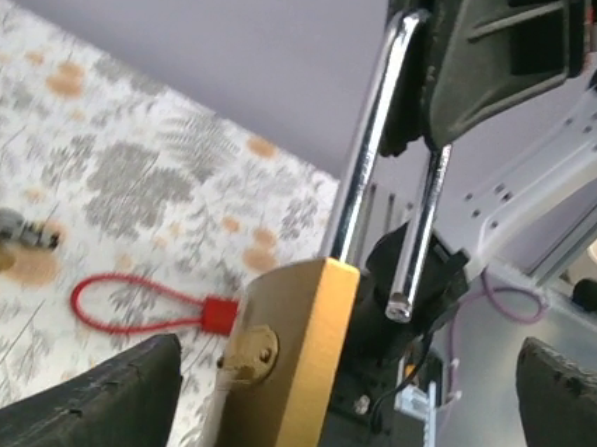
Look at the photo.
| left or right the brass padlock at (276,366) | left |
